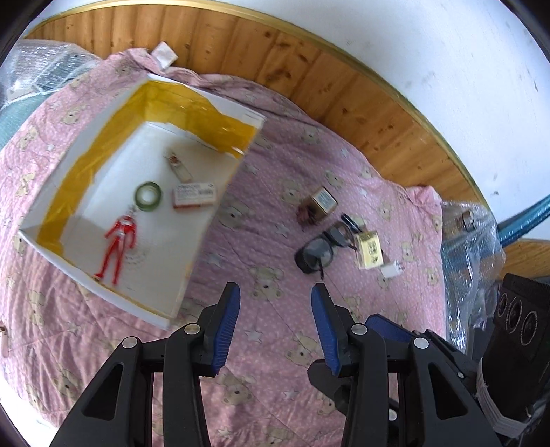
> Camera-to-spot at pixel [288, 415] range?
Close to 24.5 cm.
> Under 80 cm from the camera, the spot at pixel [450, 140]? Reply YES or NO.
YES.
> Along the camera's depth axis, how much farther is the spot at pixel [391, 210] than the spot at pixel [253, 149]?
11.4 cm, approximately.
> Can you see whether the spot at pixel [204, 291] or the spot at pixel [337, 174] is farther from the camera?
The spot at pixel [337, 174] is more distant.
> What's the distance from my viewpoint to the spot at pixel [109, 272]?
23.3 cm, roughly.
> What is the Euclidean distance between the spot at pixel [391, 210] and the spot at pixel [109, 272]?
About 62.8 cm.
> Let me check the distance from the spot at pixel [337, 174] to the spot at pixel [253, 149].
Best guess: 20.5 cm.
